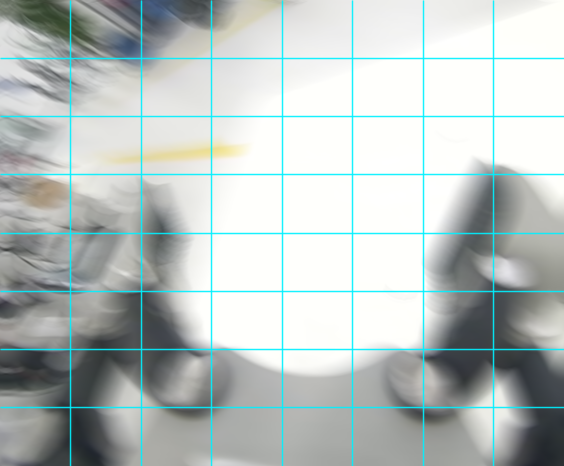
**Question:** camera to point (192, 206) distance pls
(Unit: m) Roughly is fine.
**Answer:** 2.3

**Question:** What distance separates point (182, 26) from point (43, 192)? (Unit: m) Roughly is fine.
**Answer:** 3.1

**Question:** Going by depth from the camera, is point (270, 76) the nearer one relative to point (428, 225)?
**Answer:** no

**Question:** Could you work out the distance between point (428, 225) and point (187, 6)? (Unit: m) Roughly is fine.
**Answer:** 4.1

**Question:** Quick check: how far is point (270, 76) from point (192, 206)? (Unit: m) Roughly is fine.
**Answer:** 1.1

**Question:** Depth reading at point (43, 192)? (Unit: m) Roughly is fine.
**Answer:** 2.7

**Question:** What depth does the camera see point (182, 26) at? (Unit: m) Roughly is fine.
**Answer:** 4.1

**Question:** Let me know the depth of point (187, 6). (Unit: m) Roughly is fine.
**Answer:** 3.2

